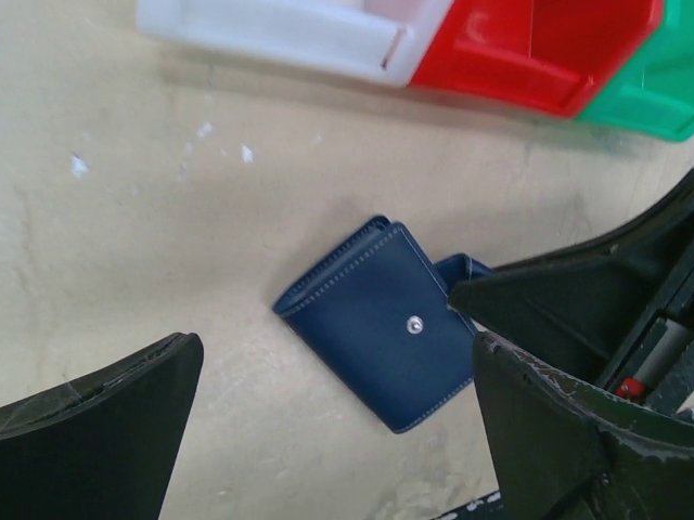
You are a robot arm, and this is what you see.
With the spot at pixel (155, 83) set to zero depth, the spot at pixel (367, 177) sits at 50 millimetres.
The camera depth at the spot at pixel (316, 30) is 193 millimetres.
The spot at pixel (155, 235) is at a depth of 210 millimetres.
The camera depth at the spot at pixel (620, 360) is 182 millimetres.
The estimated depth of the spot at pixel (311, 144) from the camera is 239 millimetres.
